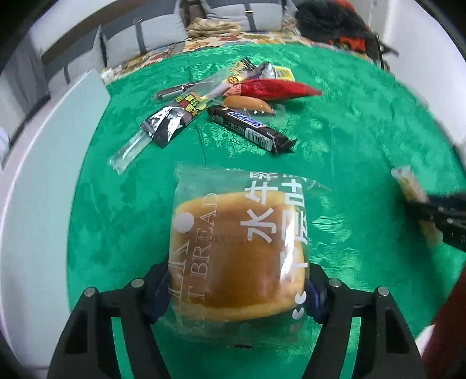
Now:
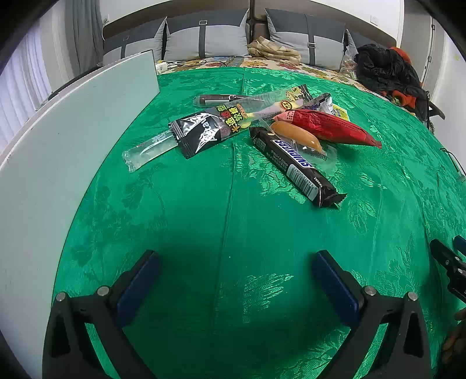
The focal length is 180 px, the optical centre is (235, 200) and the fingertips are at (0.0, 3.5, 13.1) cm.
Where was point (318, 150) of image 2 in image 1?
[267, 111]
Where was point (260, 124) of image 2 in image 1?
[214, 103]
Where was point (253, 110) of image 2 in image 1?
[205, 93]
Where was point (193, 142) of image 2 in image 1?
[164, 134]
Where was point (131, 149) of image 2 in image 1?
[114, 156]
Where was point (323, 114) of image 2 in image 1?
[265, 80]
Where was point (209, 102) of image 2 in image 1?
[166, 96]
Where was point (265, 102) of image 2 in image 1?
[214, 82]
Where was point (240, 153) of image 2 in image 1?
[204, 131]
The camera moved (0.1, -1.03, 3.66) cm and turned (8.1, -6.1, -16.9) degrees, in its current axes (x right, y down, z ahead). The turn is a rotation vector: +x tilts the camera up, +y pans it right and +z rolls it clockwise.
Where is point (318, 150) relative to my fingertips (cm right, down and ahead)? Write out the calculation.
In image 1: (267, 111)
Lens distortion: too large to triangulate
Depth by eye: about 16.3 cm
Right of the camera: about 8.4 cm
Down from the camera: about -5.1 cm
Offset = (right, down, depth) - fingertips = (8.4, -5.1, 16.3) - (0.0, 3.5, 13.1) = (8.4, -8.6, 3.2) cm
Between the fingers? no
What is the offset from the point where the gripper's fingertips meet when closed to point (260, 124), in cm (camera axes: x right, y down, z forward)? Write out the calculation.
In image 1: (214, 103)
Lens distortion: too large to triangulate
Depth by eye: about 18.2 cm
Right of the camera: about 2.7 cm
Down from the camera: about -8.3 cm
Offset = (right, down, depth) - fingertips = (2.7, -8.3, 18.2) - (0.0, 3.5, 13.1) = (2.7, -11.8, 5.1) cm
Between the fingers? no
